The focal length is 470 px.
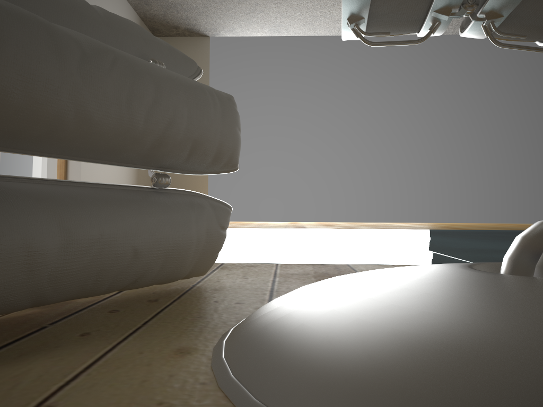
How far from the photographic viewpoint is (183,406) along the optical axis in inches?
10.7

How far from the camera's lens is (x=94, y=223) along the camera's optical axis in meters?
0.49

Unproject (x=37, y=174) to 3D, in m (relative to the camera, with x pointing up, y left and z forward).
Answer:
(0.11, 1.81, 3.64)

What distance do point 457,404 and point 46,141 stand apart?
1.33 feet

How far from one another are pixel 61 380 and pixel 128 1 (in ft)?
18.2

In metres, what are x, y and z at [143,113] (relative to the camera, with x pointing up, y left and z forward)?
(0.08, 0.14, 0.52)

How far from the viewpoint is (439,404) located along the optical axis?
211 mm

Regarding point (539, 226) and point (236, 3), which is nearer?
point (539, 226)

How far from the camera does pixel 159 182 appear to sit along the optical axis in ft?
2.06

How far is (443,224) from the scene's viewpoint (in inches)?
205

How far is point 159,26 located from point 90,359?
6.10 meters

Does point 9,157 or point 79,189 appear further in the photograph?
point 9,157

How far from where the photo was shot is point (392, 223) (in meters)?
5.33

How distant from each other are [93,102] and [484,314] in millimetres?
379

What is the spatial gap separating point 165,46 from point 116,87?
262 millimetres

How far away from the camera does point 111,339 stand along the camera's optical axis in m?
0.41

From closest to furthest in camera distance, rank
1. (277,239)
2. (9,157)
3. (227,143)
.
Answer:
(227,143) < (277,239) < (9,157)

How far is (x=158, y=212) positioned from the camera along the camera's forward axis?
0.58 meters

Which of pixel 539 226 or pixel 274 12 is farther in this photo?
pixel 274 12

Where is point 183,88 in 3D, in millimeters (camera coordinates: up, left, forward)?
(125, 108, 579)

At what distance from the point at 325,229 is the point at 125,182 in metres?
2.72

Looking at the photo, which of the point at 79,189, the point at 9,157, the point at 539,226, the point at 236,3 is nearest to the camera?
the point at 539,226

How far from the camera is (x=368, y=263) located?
106 centimetres
